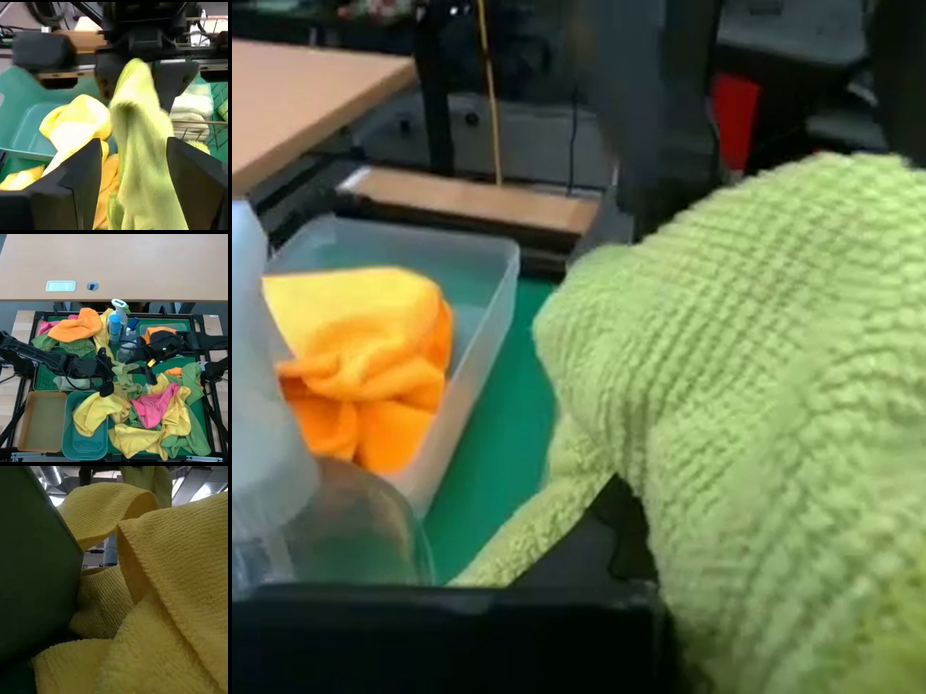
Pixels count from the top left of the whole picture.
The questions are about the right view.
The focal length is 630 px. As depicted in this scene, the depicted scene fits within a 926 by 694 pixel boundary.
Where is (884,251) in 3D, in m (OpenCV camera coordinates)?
(0.032, -0.010, 0.065)

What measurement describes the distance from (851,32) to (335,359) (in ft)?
2.58

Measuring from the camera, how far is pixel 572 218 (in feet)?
2.18

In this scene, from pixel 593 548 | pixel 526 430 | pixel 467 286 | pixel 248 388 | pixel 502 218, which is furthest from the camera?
pixel 502 218

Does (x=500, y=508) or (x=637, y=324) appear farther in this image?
(x=500, y=508)

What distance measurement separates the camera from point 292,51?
3.413ft

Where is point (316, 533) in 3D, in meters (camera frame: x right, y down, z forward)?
(-0.070, 0.050, 0.168)

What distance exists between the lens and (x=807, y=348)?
6.7 cm

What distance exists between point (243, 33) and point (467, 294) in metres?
1.60

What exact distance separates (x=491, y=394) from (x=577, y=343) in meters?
0.38

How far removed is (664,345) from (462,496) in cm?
34.5

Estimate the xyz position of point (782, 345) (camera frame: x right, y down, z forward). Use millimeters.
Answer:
(23, 0, 70)

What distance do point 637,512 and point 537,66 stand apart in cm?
290.6

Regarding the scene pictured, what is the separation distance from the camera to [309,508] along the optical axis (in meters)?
0.17

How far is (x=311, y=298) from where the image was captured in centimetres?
39.4

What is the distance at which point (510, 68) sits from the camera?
2.70 metres

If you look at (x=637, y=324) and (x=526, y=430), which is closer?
(x=637, y=324)

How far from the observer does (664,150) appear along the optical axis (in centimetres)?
10.2

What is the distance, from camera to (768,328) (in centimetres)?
7.1

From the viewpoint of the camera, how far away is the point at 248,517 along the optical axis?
0.15 m

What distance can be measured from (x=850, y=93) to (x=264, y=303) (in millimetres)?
792

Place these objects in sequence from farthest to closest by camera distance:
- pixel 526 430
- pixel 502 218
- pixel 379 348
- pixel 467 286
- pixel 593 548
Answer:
1. pixel 502 218
2. pixel 467 286
3. pixel 526 430
4. pixel 379 348
5. pixel 593 548

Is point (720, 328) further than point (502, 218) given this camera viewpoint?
No
